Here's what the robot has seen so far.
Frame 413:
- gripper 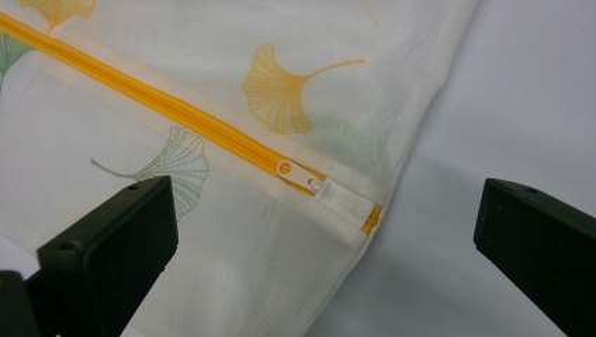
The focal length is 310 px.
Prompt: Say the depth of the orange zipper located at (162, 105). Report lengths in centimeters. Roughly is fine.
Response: I'd estimate 16 centimeters.

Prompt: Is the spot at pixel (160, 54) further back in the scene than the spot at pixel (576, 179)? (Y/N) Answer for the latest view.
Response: Y

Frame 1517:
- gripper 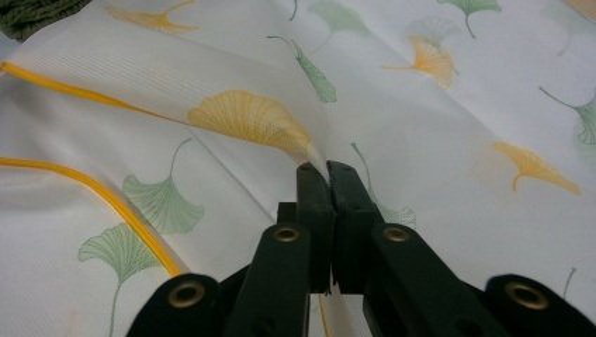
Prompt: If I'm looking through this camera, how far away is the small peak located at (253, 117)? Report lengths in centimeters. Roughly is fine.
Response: Roughly 16 centimeters from the viewpoint.

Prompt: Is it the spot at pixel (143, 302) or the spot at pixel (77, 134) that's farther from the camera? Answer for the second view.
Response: Looks like the spot at pixel (77, 134).

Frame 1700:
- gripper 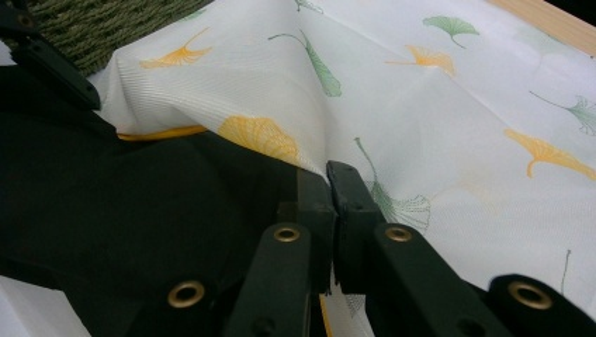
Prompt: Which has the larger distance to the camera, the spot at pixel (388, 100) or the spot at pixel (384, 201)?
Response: That would be the spot at pixel (388, 100).

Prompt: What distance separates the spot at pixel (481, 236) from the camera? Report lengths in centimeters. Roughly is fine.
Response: Approximately 21 centimeters.

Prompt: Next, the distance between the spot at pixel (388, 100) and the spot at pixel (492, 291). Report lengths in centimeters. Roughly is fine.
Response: Estimated: 22 centimeters.

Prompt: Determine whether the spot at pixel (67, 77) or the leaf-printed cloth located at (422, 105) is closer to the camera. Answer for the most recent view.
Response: The closer one is the spot at pixel (67, 77).

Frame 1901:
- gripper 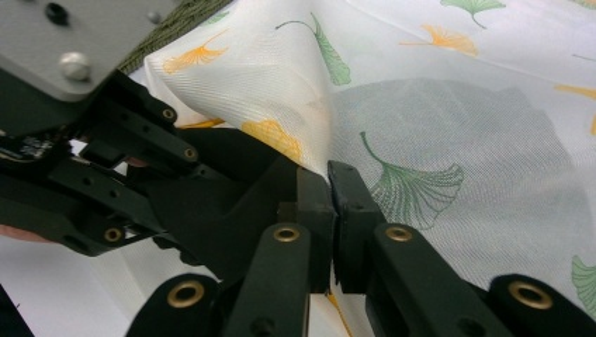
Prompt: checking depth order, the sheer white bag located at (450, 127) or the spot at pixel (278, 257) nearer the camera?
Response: The nearer one is the spot at pixel (278, 257).

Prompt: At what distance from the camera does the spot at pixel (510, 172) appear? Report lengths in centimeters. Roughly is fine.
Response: I'd estimate 22 centimeters.

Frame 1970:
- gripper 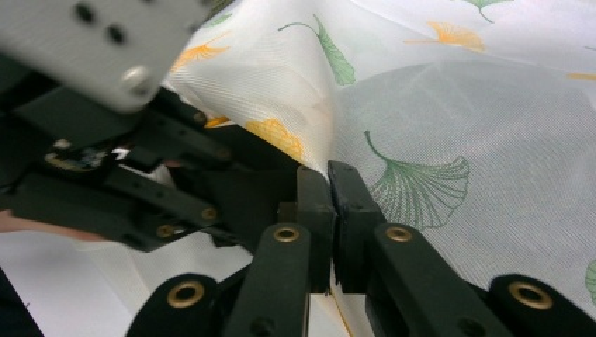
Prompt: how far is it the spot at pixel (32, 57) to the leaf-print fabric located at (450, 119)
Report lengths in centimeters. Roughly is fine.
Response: Looks like 26 centimeters.

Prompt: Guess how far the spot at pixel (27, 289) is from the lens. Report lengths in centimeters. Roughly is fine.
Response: 21 centimeters, roughly.

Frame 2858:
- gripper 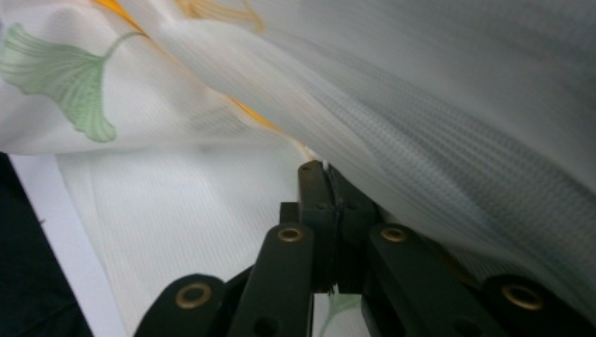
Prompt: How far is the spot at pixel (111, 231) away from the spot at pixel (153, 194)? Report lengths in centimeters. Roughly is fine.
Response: The distance is about 3 centimeters.

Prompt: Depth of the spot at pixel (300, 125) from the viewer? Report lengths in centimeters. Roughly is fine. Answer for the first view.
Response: Close to 15 centimeters.

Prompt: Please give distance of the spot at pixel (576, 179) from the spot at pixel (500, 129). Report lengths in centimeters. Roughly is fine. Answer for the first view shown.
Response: It's about 4 centimeters.

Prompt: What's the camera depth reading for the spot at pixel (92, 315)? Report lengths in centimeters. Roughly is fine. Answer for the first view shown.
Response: That's 6 centimeters.

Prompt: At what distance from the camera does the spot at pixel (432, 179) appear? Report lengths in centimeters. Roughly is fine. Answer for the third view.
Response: I'd say 23 centimeters.

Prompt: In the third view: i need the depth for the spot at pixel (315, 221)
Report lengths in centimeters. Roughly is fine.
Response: Approximately 8 centimeters.

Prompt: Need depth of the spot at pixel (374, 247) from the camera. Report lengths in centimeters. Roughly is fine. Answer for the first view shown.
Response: It's roughly 14 centimeters from the lens.

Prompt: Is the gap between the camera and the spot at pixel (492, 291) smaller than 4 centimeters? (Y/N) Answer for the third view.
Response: N

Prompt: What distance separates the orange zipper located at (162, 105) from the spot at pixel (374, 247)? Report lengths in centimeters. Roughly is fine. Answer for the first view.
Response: My estimate is 13 centimeters.

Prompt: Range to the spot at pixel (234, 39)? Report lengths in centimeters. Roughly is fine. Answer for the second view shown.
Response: The depth is 22 centimeters.

